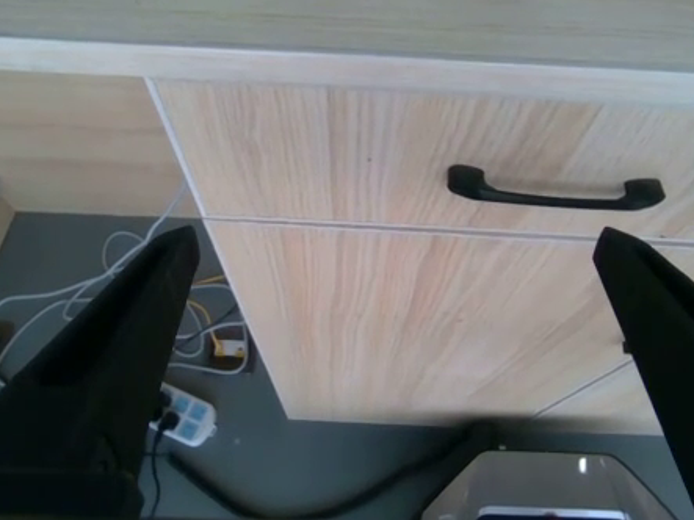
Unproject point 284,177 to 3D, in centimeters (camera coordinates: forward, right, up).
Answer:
(31.3, -3.6, 4.9)

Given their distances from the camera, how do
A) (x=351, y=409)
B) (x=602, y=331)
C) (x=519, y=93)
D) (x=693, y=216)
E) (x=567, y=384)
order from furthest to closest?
(x=351, y=409) → (x=567, y=384) → (x=602, y=331) → (x=693, y=216) → (x=519, y=93)

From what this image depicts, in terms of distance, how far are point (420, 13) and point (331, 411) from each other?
746mm

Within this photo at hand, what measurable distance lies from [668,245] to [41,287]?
1.107 metres

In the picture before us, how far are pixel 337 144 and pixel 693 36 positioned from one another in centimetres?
17.7

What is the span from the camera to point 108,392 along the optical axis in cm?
8.4

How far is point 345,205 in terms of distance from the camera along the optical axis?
0.336m

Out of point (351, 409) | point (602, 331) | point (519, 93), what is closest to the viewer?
point (519, 93)

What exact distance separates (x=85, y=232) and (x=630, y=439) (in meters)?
1.184

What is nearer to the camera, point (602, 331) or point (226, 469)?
point (602, 331)

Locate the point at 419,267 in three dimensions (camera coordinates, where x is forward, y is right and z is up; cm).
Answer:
(40.7, 5.7, -0.6)

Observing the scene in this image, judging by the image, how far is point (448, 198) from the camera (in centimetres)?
32.4

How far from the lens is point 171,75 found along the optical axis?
0.799 feet

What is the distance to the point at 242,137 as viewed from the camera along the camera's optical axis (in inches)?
11.14

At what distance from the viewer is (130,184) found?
41.31 inches

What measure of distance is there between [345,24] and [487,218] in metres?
0.162

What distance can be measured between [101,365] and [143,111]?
88.0cm

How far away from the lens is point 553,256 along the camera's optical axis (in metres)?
0.383

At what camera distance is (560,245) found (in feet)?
1.210

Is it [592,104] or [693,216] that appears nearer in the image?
[592,104]

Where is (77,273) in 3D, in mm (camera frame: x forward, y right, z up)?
(1094, -550, -28)

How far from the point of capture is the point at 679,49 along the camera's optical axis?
0.236m

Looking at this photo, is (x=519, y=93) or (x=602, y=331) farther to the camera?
(x=602, y=331)
